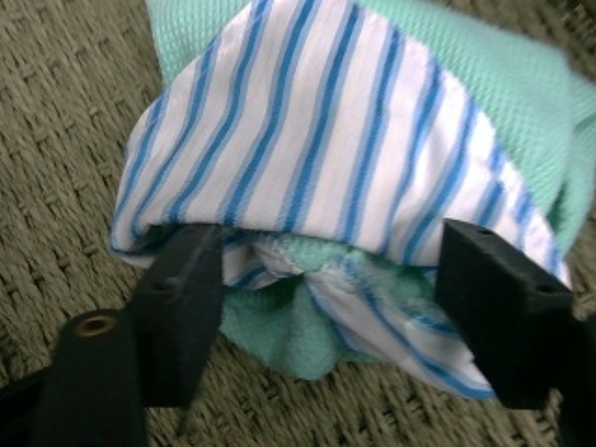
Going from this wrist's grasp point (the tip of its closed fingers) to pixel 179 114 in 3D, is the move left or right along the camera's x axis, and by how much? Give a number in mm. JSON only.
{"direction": "left", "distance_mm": 40}

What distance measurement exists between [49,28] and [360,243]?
0.155 metres

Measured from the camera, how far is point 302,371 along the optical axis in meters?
0.121

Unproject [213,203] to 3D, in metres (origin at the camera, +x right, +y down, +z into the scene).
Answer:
(-0.019, -0.004, 0.092)

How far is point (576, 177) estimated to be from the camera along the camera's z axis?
0.432 ft

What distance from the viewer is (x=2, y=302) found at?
0.146 metres

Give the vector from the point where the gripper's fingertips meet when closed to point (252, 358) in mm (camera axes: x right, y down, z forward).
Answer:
(-25, 40, 30)

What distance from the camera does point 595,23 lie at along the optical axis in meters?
0.159

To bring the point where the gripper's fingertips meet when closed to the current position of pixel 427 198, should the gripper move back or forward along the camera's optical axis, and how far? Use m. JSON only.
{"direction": "back", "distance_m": 0.020}

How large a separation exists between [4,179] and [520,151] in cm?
18.0

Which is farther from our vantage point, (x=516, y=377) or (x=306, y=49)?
(x=306, y=49)

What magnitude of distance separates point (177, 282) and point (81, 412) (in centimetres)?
2.5

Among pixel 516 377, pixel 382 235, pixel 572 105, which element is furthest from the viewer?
pixel 572 105

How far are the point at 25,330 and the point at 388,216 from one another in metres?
0.136

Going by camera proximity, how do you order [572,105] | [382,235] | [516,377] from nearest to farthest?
1. [516,377]
2. [382,235]
3. [572,105]

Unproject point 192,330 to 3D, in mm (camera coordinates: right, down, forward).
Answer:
(-19, 19, 73)

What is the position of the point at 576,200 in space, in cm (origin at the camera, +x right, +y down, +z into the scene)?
(9.2, -0.8, 13.3)

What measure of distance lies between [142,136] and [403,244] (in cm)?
7.4

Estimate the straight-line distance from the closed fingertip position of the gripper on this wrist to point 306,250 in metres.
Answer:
0.016

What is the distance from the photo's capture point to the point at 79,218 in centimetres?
15.1

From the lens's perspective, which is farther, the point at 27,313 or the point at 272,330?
the point at 27,313

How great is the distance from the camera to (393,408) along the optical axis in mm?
142

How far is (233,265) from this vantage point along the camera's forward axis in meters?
0.100

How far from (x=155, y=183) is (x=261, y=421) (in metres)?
0.092

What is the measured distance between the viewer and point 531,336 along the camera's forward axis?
6.8 cm

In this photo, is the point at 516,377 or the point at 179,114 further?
the point at 179,114

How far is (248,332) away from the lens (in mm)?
111
